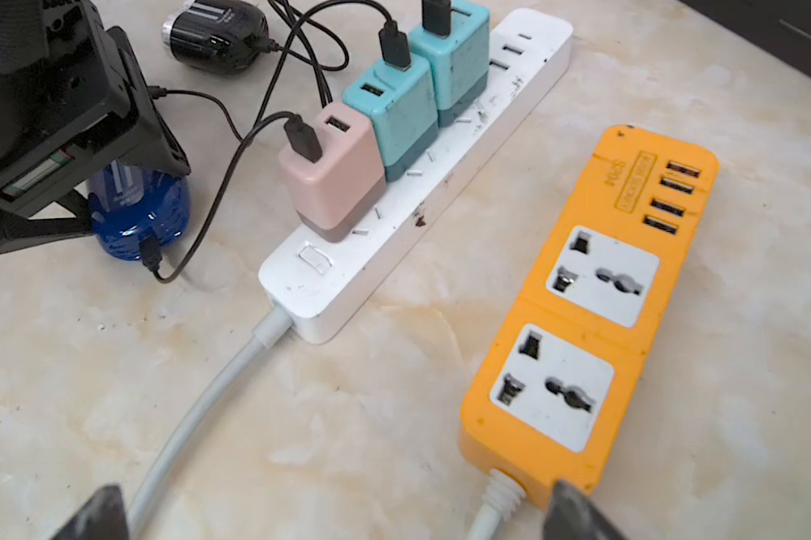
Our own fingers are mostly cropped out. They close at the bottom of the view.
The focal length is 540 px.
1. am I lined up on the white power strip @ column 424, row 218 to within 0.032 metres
No.
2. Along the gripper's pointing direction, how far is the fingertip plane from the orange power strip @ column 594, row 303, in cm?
11.5 centimetres.
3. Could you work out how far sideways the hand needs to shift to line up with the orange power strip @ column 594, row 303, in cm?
Right 10.1 centimetres.
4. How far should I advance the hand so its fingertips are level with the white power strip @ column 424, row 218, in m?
0.183 metres.
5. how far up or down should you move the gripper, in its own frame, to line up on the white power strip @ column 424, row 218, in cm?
Down 3.6 centimetres.
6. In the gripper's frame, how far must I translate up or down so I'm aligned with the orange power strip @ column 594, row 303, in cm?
Down 3.7 centimetres.
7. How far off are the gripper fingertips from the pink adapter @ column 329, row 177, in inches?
5.8 inches.
